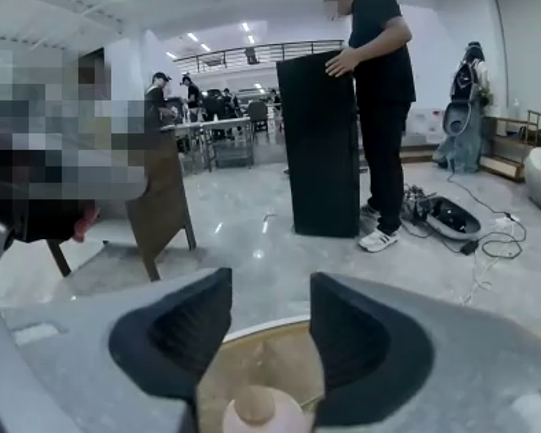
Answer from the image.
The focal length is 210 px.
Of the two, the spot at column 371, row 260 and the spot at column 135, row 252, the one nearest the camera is the spot at column 371, row 260.
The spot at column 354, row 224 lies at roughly 4.1 feet from the camera.
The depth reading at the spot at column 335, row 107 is 3.1 feet.
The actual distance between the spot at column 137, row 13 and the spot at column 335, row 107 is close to 13.8 feet.
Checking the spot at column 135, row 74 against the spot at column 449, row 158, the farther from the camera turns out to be the spot at column 135, row 74.
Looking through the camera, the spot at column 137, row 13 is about 7.1 feet away.
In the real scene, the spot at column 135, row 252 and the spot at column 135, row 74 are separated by 11.7 feet, point to point.
